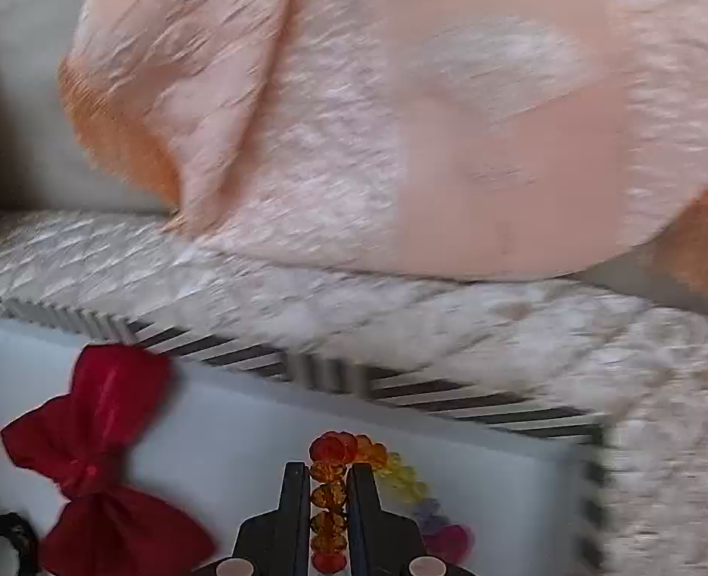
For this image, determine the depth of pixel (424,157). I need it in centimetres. 19.7 centimetres
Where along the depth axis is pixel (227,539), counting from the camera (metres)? 0.142 metres
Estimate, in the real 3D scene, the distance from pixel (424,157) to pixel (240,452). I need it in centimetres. 14.4 centimetres
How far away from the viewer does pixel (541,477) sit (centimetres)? 14.5 centimetres
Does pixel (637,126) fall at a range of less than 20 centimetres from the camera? yes
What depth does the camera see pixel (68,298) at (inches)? 10.2 inches
